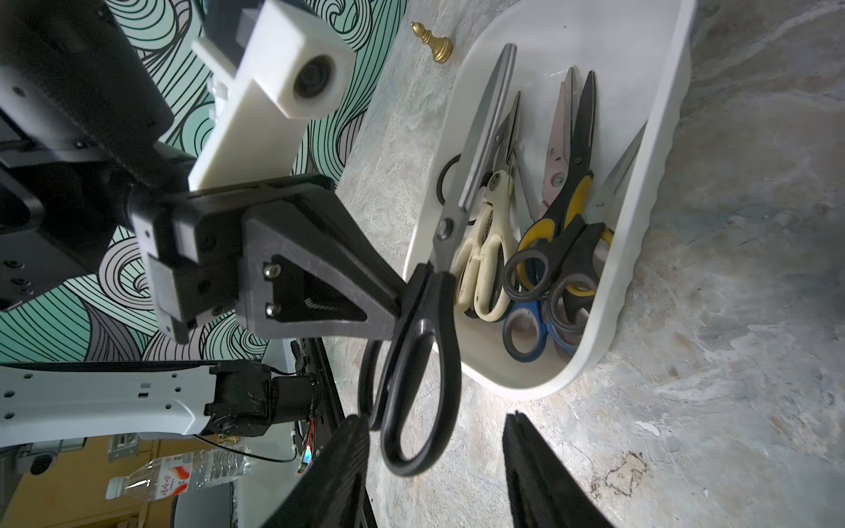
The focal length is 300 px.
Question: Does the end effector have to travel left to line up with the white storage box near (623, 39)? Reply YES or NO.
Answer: NO

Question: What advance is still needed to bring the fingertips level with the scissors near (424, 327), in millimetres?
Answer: 35 mm

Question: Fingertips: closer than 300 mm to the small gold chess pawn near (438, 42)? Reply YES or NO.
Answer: NO

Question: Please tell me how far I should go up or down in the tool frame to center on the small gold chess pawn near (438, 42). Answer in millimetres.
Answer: up 150 mm

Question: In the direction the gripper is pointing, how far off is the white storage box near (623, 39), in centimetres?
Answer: 20.1 cm

